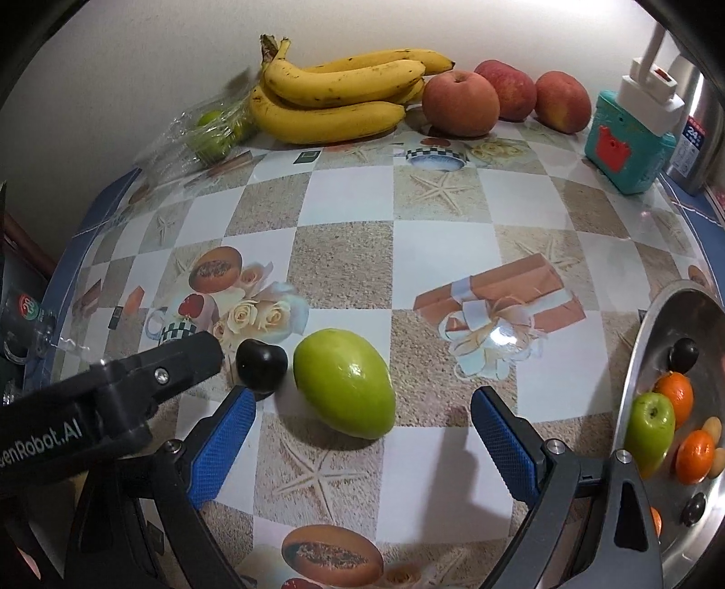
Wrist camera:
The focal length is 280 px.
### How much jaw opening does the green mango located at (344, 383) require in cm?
3.5 cm

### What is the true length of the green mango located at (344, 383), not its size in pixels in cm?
5.4 cm

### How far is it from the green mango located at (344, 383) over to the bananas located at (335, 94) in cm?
24.1 cm

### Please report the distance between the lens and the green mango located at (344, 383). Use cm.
10.6 cm

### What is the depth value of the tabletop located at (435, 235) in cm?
16.6 cm

